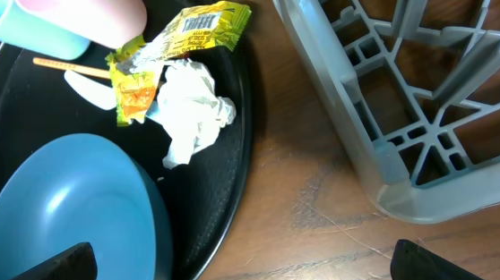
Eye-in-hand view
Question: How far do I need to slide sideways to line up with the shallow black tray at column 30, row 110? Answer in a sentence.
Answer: To line the gripper up with the shallow black tray, it needs to move 0.245 meters to the left.

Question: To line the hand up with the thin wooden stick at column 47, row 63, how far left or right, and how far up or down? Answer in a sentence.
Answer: For a straight-on approach to the thin wooden stick at column 47, row 63, shift the end effector 0.219 meters to the left and 0.036 meters up.

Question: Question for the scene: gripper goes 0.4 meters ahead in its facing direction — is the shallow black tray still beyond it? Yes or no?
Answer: No.

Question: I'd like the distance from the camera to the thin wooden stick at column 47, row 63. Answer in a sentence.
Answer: Measured from the camera, the thin wooden stick at column 47, row 63 is 0.320 meters away.

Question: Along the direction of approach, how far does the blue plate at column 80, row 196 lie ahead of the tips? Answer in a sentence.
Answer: The approach-axis offset between the TCP and the blue plate is 0.165 meters.

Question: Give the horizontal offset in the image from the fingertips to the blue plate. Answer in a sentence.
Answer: The side offset from the fingertips to the blue plate works out to 0.158 meters to the left.

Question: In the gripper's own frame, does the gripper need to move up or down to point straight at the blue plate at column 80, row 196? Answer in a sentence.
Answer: In the tool frame, the vertical direction toward the blue plate at column 80, row 196 is down.

